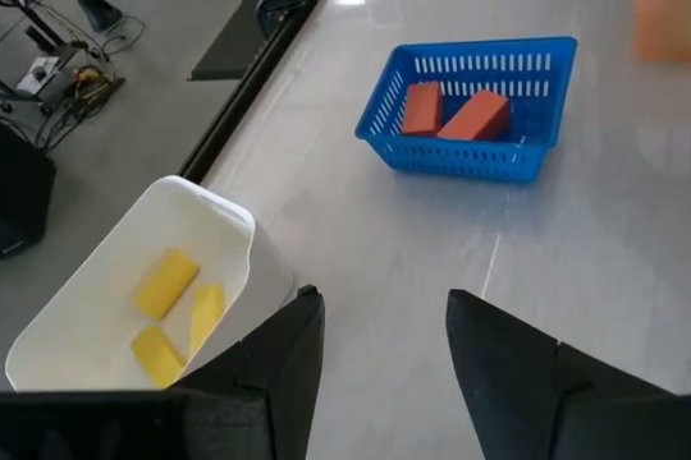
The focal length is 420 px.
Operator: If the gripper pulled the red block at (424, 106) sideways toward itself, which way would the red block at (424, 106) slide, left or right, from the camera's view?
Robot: left
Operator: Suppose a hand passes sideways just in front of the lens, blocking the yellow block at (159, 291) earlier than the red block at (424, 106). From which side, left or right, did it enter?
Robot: left
